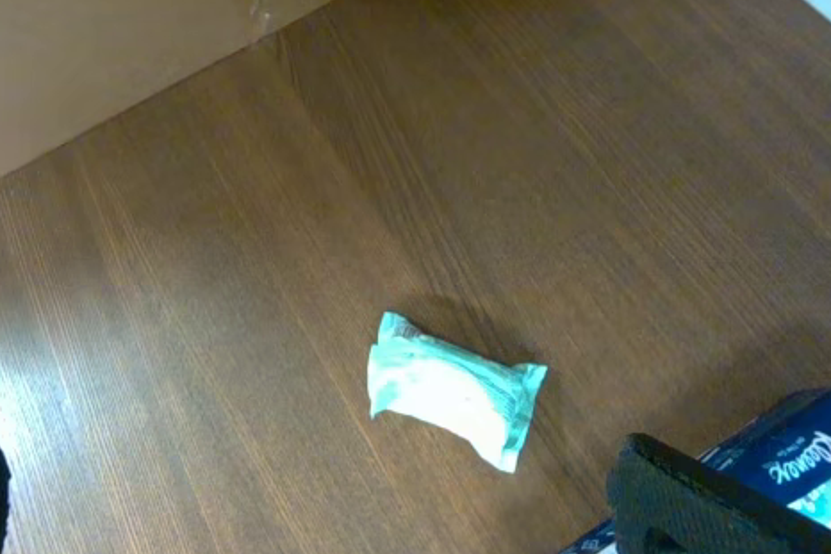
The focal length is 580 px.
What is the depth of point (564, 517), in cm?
38.6
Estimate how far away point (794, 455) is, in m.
0.334
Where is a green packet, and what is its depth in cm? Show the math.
Location: (439, 385)
Endpoints: (368, 364), (529, 420)
Span in pixels = √((529 - 368)² + (420 - 364)²) = 170 px
Real span ≈ 11.4 cm
Depth = focal length × real span / span in pixels = 580 × 11.4 / 170 = 38.9 cm
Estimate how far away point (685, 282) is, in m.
0.432
